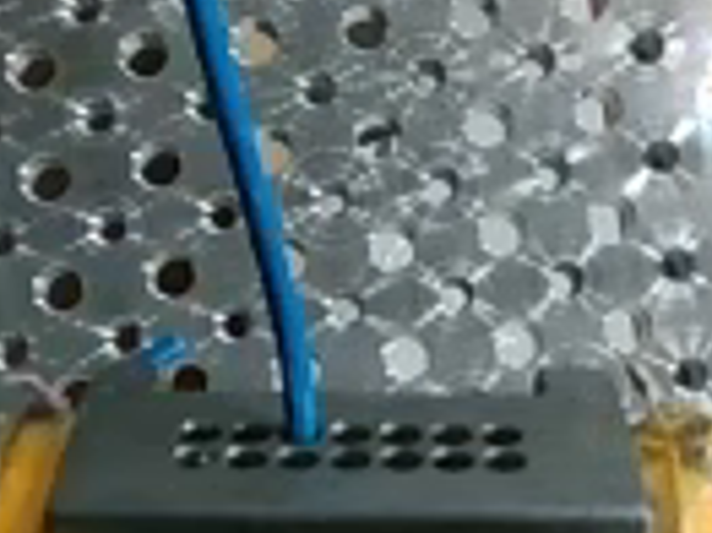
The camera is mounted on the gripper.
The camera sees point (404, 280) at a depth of 12.0 inches.
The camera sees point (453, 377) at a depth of 11.9 inches.
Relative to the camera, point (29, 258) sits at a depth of 11.9 inches.
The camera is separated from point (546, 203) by 12.1 inches.
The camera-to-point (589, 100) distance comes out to 12.2 inches.
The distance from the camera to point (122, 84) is 12.0 inches.
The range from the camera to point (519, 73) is 12.2 inches.
